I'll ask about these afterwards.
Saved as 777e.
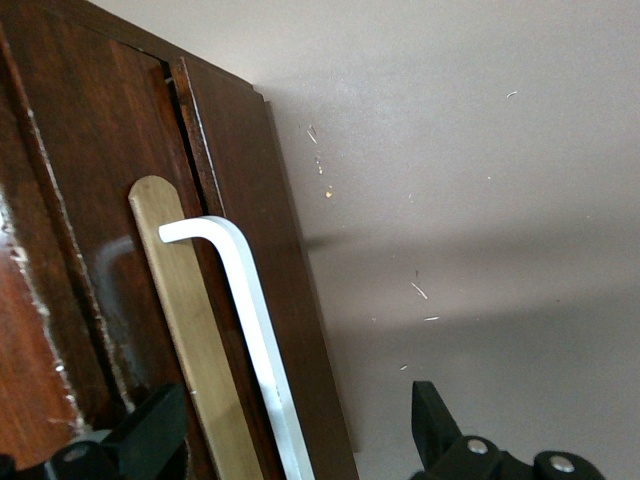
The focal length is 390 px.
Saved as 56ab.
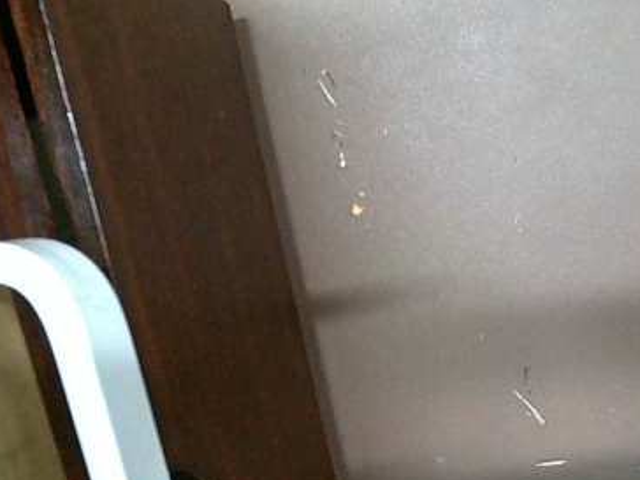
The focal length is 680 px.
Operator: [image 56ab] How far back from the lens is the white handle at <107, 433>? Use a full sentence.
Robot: The white handle at <107, 433> appears at a camera distance of 12.1 cm.
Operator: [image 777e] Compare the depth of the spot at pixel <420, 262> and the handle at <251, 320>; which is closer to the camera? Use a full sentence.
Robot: Out of the spot at pixel <420, 262> and the handle at <251, 320>, closest to the camera is the handle at <251, 320>.
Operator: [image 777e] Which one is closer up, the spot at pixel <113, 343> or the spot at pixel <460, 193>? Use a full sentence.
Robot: Checking the spot at pixel <113, 343> against the spot at pixel <460, 193>, the one with less depth is the spot at pixel <113, 343>.
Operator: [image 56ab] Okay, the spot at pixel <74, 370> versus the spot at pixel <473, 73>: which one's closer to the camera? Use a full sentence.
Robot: Comparing the spot at pixel <74, 370> and the spot at pixel <473, 73>, the smaller distance from the camera belongs to the spot at pixel <74, 370>.
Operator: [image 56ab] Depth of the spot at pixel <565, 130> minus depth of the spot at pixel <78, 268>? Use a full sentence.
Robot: Relative to the spot at pixel <78, 268>, the spot at pixel <565, 130> is further back by 10.4 cm.
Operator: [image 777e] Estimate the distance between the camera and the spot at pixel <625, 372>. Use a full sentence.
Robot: Relative to the camera, the spot at pixel <625, 372> sits at a depth of 27.0 cm.
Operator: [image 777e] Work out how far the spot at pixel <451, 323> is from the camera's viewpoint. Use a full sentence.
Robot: The distance between the lens and the spot at pixel <451, 323> is 29.2 cm.
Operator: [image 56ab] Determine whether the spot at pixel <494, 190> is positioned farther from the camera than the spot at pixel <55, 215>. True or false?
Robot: true
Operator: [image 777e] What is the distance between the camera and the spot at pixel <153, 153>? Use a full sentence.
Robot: The spot at pixel <153, 153> appears at a camera distance of 16.7 cm.
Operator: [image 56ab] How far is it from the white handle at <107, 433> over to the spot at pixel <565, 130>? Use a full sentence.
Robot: A straight line from the white handle at <107, 433> to the spot at pixel <565, 130> would be 18.0 cm long.
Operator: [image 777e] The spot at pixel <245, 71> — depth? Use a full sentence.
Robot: From the lens, the spot at pixel <245, 71> is about 29.0 cm away.
